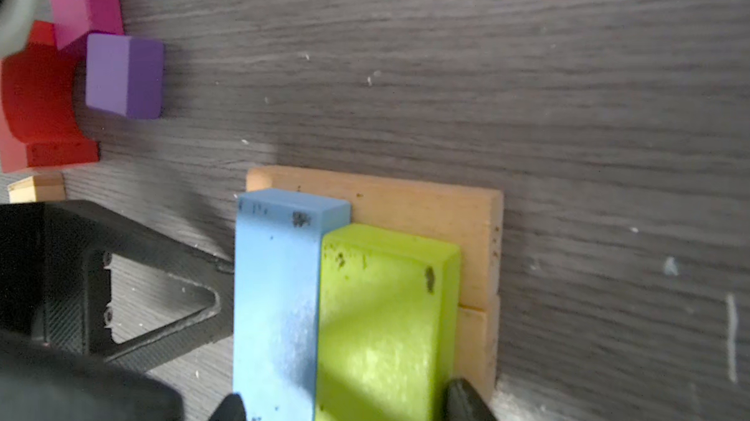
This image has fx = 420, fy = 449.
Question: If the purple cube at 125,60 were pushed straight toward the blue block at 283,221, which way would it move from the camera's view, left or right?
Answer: Right

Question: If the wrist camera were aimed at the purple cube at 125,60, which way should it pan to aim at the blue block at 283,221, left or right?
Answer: Right

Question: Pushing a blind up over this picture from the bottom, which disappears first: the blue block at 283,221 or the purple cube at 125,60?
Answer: The blue block

